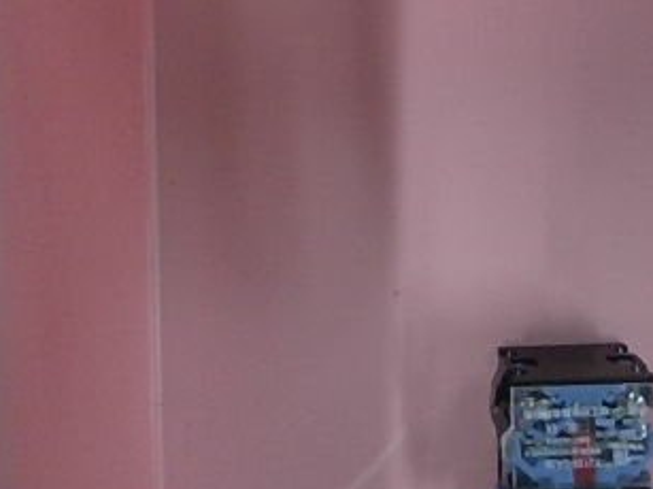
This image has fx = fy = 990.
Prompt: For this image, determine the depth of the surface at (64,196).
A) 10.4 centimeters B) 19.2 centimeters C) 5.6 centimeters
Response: B

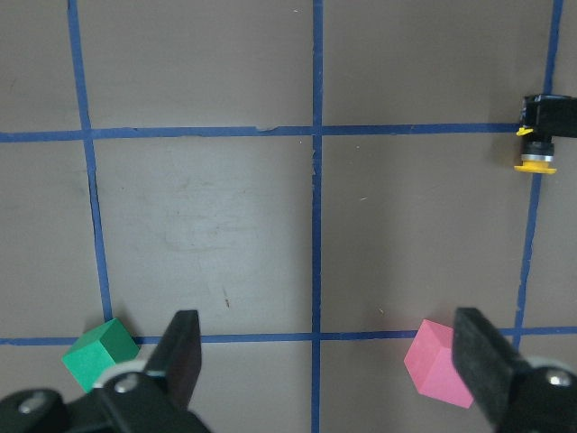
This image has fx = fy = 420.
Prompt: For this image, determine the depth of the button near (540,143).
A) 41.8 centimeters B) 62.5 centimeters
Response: A

